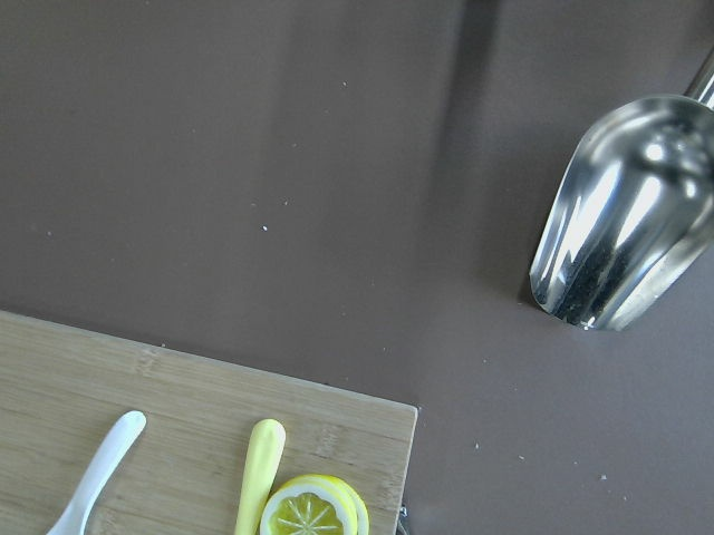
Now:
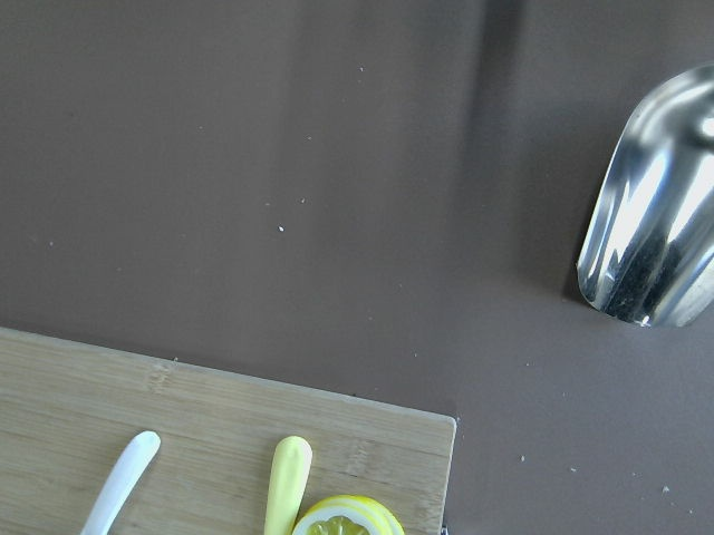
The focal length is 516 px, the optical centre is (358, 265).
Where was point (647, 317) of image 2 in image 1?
[593, 318]
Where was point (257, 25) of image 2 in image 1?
[249, 38]
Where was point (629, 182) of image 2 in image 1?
[580, 198]
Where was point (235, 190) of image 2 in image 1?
[224, 190]
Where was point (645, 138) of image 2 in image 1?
[595, 158]
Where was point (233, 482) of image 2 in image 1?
[212, 459]
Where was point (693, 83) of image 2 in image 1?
[640, 112]
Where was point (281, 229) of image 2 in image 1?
[265, 228]
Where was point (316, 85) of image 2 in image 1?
[302, 96]
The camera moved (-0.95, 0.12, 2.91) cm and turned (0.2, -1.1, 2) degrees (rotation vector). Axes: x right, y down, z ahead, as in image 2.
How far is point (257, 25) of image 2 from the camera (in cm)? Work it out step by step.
Match in image 1: (249, 38)
Lens distortion: small
With the camera's turn undone = (249, 38) rotated by (-0.2, 1.1, -2) degrees = (252, 45)
Parallax in y = 45 - 25 = 20 px
Pixels from centre = 45 - 265 = -220 px
Depth = (focal length * move down - pixels from centre * move ahead) / parallax = (516 * 0.12 - (-220) * 2.91) / 20 = (61.92 - (-640.2)) / 20 = 702.12 / 20 = 35.1 cm
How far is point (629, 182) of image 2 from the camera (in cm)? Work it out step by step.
Match in image 1: (580, 198)
Lens distortion: small
With the camera's turn undone = (580, 198) rotated by (-0.2, 1.1, -2) degrees = (589, 191)
Parallax in x = 589 - 629 = -40 px
Pixels from centre = 589 - 358 = 231 px
Depth = (focal length * move right - pixels from centre * move ahead) / parallax = (516 * (-0.95) - 231 * 2.91) / (-40) = (-490.2 - 672.21) / (-40) = -1162.41 / (-40) = 29.1 cm
